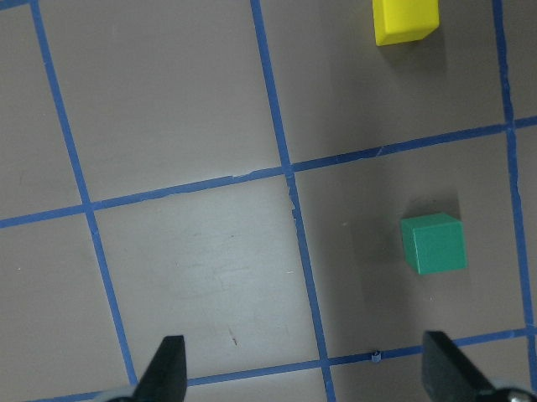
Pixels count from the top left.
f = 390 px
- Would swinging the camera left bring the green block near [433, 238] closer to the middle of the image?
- No.
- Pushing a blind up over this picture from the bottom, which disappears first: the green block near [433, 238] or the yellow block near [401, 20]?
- The green block.
